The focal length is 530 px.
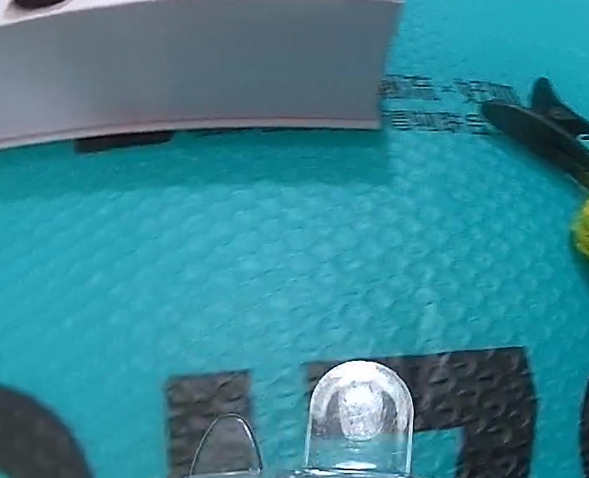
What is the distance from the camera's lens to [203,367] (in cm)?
14.2

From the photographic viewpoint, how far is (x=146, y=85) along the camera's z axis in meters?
0.172

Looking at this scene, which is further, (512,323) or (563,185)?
(563,185)

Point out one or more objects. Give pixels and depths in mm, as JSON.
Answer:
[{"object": "open white cardboard box", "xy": [133, 60], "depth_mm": 162}, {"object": "teal bubble-textured mat", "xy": [133, 291], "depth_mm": 154}]

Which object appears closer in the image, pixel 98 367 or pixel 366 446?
pixel 366 446

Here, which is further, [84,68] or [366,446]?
[84,68]

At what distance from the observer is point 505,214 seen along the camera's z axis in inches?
7.01

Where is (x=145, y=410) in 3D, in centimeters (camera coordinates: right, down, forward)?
(-4.1, 4.6, 13.4)

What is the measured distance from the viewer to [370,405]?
131 mm

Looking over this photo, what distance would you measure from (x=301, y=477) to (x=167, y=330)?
0.215ft

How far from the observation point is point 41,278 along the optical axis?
0.156m

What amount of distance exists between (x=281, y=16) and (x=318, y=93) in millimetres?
34

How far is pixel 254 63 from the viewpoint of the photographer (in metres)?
0.168

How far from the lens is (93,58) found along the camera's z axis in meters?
0.159

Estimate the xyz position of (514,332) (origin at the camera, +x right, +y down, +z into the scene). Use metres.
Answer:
(0.069, 0.027, 0.153)

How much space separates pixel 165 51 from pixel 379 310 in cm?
10.7

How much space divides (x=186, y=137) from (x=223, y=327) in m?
0.077

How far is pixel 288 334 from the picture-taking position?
14.9 centimetres
